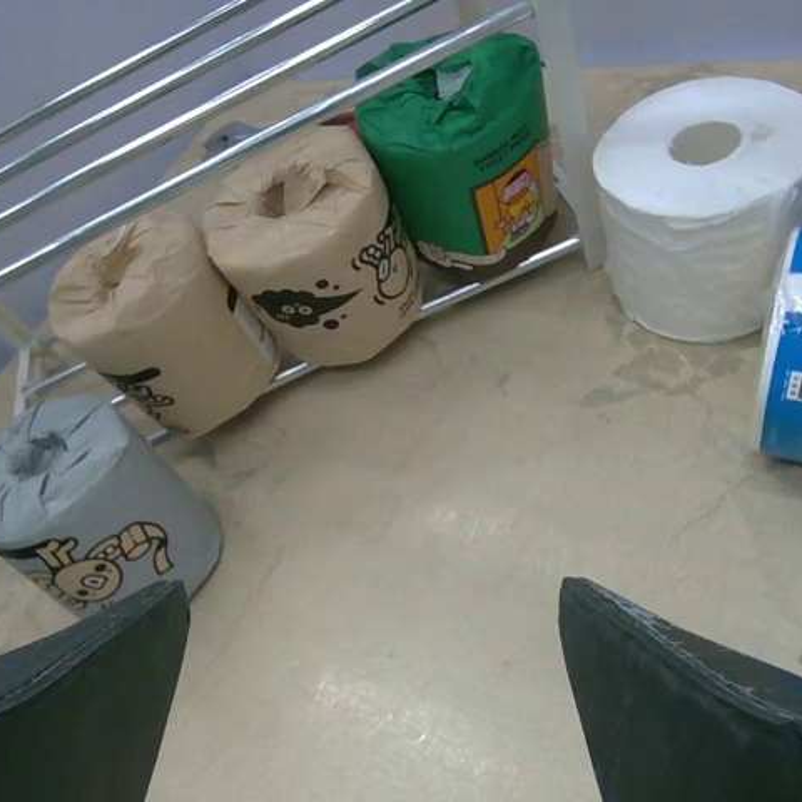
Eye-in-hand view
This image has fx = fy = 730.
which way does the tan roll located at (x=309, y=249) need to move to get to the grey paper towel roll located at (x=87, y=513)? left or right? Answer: left
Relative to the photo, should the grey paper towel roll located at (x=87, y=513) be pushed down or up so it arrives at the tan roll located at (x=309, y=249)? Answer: up
